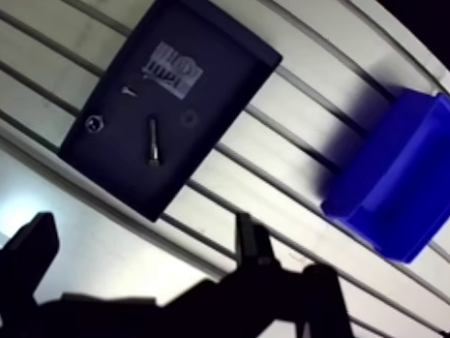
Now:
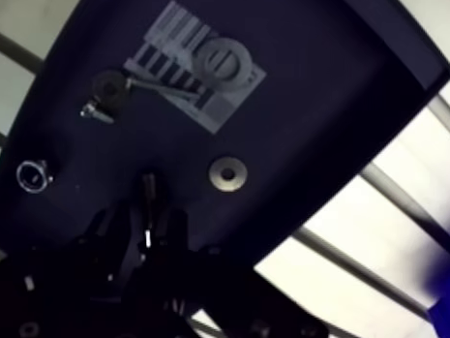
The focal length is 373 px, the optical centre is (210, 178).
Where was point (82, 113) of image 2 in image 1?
[122, 91]
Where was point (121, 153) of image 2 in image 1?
[139, 111]
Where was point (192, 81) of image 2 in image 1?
[171, 76]
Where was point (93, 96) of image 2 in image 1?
[126, 84]
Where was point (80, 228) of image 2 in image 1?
[115, 155]
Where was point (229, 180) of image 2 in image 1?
[190, 121]
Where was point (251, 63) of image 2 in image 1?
[195, 66]
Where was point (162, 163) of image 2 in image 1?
[158, 115]
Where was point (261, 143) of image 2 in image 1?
[203, 103]
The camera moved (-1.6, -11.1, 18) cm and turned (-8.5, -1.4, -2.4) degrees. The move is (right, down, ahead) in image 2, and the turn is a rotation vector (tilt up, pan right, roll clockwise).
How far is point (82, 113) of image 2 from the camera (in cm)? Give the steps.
In image 1: (122, 91)
Lens distortion: too large to triangulate
Depth ≈ 15.5 cm
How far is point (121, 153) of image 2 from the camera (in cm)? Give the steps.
In image 1: (139, 111)
Lens distortion: small
With the camera's turn undone = (139, 111) rotated by (8.5, 1.4, 2.4) degrees = (150, 49)
Shift in y = 49 − 153 = -104 px
Pixels from centre = 49 − 178 = -129 px
Depth = (focal length × move down − pixels from centre × move ahead) ÷ shift = (373 × (-11.1) − (-129) × 18) ÷ (-104) = (-4140.3 − (-2322)) ÷ (-104) = -1818.3 ÷ (-104) = 17.5 cm
